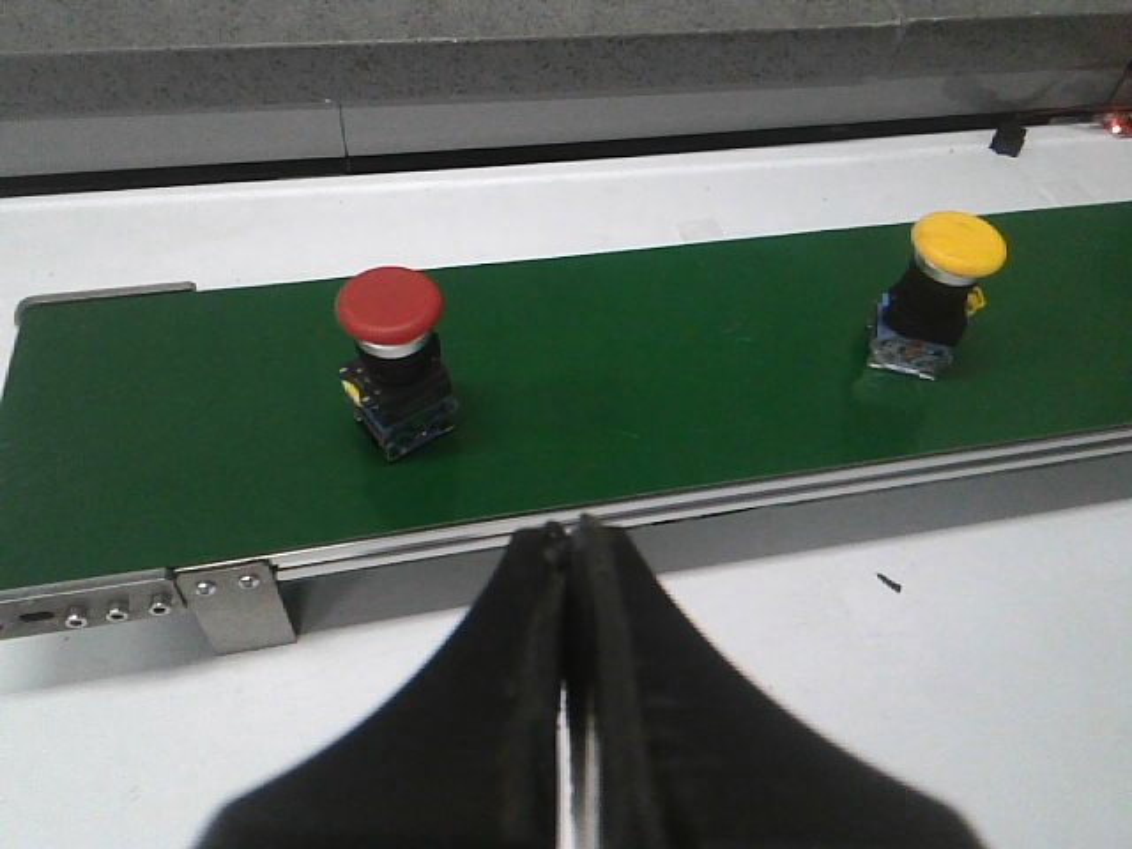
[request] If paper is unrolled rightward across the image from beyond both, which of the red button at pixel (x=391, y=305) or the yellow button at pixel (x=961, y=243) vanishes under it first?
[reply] The red button
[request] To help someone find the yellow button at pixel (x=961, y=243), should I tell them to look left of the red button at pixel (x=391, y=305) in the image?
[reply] No
